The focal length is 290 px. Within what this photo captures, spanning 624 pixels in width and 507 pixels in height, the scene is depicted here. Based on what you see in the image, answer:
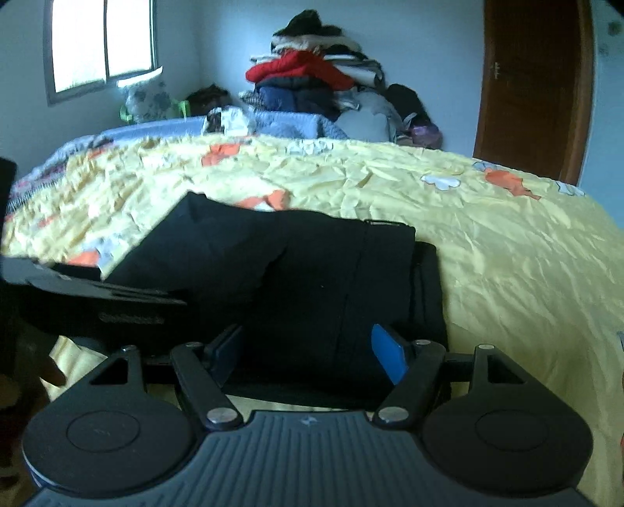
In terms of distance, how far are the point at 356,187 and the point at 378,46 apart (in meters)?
2.177

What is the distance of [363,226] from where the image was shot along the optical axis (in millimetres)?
242

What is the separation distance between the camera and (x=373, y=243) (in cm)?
22.7

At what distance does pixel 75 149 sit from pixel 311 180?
44.91 inches

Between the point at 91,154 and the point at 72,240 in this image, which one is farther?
the point at 91,154

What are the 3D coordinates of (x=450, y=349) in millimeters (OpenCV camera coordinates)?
(95, 58, 173)

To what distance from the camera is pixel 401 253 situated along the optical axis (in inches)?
8.58

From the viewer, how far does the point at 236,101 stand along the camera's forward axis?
2482mm

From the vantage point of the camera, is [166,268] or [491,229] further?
[491,229]

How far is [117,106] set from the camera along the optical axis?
5.688 ft

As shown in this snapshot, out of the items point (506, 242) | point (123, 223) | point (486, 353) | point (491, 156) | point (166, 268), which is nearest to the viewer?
point (486, 353)

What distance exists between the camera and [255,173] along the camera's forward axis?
45.1cm

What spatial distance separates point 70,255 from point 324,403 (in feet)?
1.167

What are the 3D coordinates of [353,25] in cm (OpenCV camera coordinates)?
(36.2, -188.8, 175.5)

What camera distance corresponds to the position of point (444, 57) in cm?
165.3

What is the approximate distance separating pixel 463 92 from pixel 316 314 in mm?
2382

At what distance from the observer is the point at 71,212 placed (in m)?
0.384

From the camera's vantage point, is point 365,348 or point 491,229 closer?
point 365,348

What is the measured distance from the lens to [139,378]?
0.065 meters

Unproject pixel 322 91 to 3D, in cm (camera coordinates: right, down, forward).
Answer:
(8.9, -105.6, 159.8)

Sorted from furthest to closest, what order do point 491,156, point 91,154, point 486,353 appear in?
point 491,156, point 91,154, point 486,353

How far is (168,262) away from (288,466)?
0.220 metres

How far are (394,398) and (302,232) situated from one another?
190 mm
